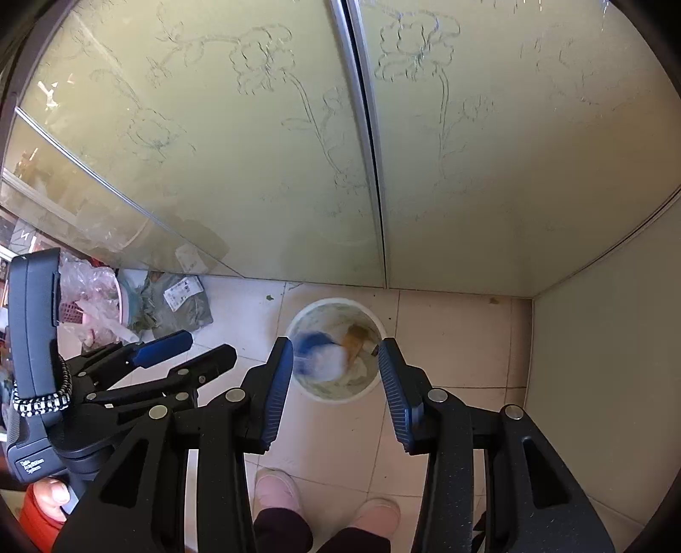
1. Report the depth value at the spot at (311, 487).
A) 102.2 cm
B) 51.5 cm
B
2. How much more distant from the viewpoint is the spot at (320, 395) than the spot at (415, 97)?
A) 22.5 cm
B) 34.1 cm
C) 51.6 cm
D) 78.2 cm
B
3. Give an estimate of the distance between the spot at (187, 175) and the spot at (324, 69).
A) 33.1 cm
B) 16.8 cm
B
4. What's the distance from my viewpoint to the spot at (324, 69)?
A) 2.8 cm
B) 1.5 cm
C) 5.4 cm
D) 10.3 cm
D
5. Could you tell me how far apart the spot at (415, 97) and the spot at (320, 395) really are?
A) 76.7 cm
B) 46.7 cm
C) 125.8 cm
B
6. The spot at (441, 230) nearer to the lens than the spot at (187, 175)?
A) No
B) Yes
A
7. How far back from the lens is the spot at (475, 362)?
A) 26.5 cm
B) 95.1 cm
C) 50.2 cm
D) 14.0 cm
C
